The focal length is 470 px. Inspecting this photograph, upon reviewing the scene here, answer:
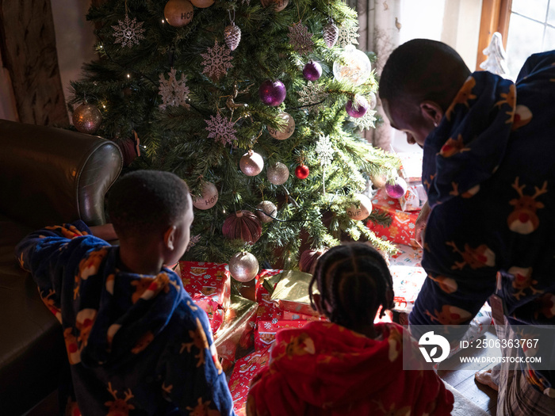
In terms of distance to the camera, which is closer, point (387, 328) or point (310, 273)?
point (387, 328)

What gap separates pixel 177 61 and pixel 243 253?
0.76 m

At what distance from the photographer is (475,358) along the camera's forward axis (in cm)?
180

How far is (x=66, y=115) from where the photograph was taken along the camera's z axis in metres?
2.78

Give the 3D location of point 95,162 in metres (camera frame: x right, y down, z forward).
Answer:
(-0.56, -0.14, 1.45)

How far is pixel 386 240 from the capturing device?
228cm

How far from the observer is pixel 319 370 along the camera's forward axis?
0.80 metres

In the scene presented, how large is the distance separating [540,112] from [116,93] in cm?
145

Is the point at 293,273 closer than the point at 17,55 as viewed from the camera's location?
Yes

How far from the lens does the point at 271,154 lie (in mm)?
1839

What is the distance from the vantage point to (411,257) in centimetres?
228

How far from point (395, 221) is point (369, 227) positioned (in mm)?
130

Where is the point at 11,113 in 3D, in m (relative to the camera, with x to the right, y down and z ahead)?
(-1.49, -0.53, 2.65)

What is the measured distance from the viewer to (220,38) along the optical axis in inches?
63.8

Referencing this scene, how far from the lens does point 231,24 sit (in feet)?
5.12

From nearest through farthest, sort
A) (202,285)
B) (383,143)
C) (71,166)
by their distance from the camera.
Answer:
(71,166) < (202,285) < (383,143)

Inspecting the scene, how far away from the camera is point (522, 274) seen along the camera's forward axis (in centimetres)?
88

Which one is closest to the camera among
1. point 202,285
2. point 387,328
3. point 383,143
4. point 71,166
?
point 387,328

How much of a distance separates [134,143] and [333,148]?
794 mm

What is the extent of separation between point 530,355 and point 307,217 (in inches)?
45.0

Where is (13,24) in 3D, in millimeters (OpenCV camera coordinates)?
(-1375, -956, 2469)

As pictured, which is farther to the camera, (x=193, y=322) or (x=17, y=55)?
(x=17, y=55)

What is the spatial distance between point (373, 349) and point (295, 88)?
4.35 ft
